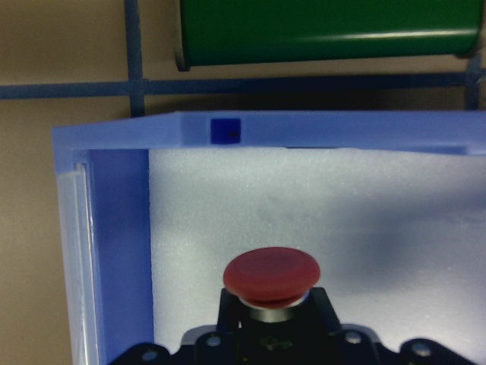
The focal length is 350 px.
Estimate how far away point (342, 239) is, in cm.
23.0
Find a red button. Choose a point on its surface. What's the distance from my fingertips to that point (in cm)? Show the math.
Where the fingertips would meet: at (272, 310), depth: about 16.0 cm
Red button: at (270, 277), depth: about 13.2 cm
Forward = object depth - fingertip depth = 13.2 - 16.0 = -2.8 cm
Right of the fingertips: about -0.3 cm
Down from the fingertips: about -2.3 cm
Distance = sqrt(forward^2 + right^2 + down^2) = sqrt((-2.8)^2 + (-0.3)^2 + (-2.3)^2) = 3.6 cm
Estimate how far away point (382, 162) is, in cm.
22.6
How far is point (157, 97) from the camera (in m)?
0.25
